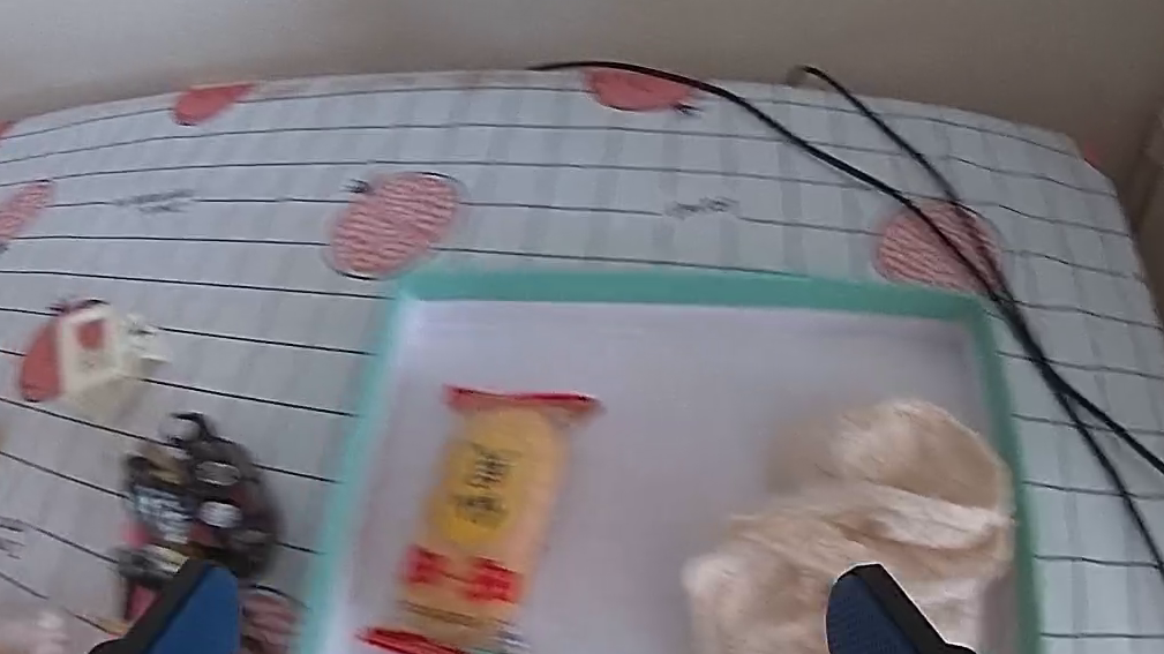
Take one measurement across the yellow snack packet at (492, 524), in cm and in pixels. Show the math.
Actual span ≈ 4.1 cm
Endpoints: (423, 501), (543, 542)
Apparent span = √((543 − 423)² + (542 − 501)²) = 127 px
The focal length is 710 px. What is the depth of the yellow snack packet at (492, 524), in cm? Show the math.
Depth = focal length × actual span ÷ apparent span = 710 × 4.1 ÷ 127 = 22.9 cm
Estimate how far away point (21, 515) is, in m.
0.276
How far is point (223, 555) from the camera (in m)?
0.227
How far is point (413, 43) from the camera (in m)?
0.466
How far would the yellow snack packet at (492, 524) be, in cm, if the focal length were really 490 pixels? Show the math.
Depth = focal length × actual span ÷ apparent span = 490 × 4.1 ÷ 127 = 15.8 cm
